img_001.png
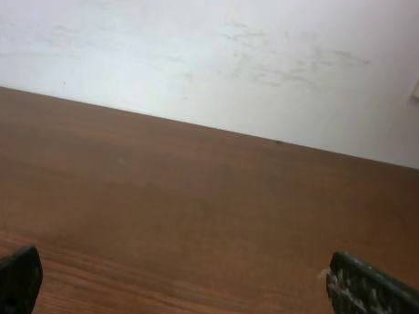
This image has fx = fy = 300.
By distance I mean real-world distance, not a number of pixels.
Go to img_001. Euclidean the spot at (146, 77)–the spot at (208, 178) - 26.7 cm.
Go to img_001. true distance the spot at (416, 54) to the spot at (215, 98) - 36.2 cm.
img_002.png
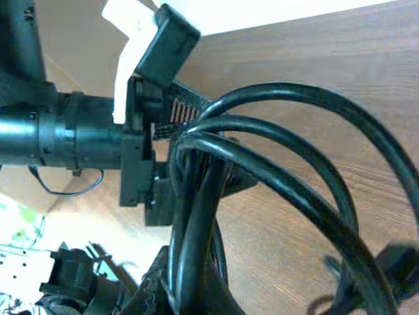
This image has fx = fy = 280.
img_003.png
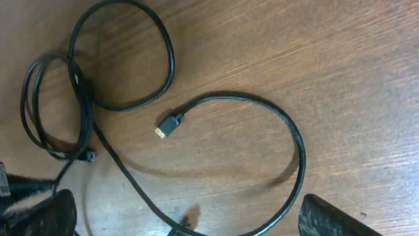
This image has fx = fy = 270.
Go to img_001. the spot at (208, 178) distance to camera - 46.2 cm.
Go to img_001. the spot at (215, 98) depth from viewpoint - 60.4 cm.
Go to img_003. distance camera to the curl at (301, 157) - 23.5 cm.
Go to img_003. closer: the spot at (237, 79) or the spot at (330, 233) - The spot at (330, 233).
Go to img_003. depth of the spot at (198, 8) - 25.1 cm.
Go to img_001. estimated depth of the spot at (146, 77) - 59.4 cm.
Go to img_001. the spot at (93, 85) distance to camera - 60.8 cm.
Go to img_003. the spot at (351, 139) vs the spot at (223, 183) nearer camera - The spot at (351, 139).
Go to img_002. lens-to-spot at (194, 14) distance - 95.0 cm.
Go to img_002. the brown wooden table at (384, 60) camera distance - 51.5 cm.
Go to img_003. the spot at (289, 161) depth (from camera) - 24.6 cm.
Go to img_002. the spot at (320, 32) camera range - 66.0 cm.
